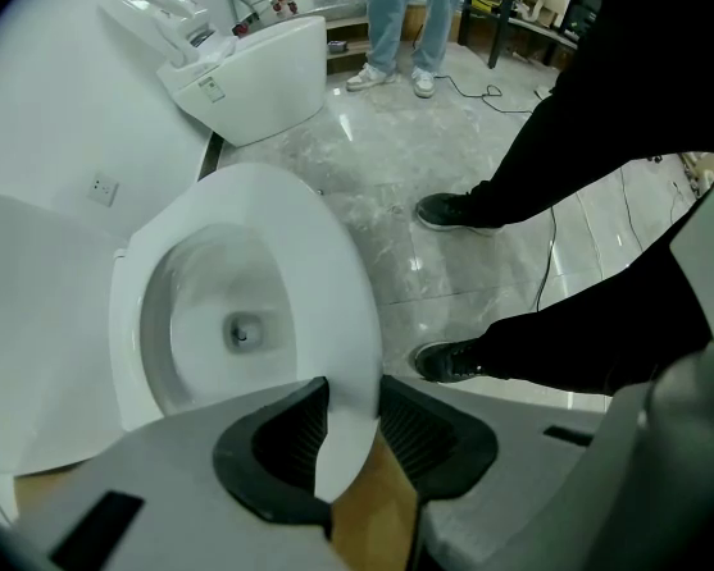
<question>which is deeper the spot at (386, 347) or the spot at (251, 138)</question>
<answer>The spot at (251, 138).</answer>
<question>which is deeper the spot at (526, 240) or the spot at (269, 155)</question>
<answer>The spot at (269, 155).</answer>
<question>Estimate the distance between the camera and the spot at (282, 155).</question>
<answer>679 millimetres.</answer>
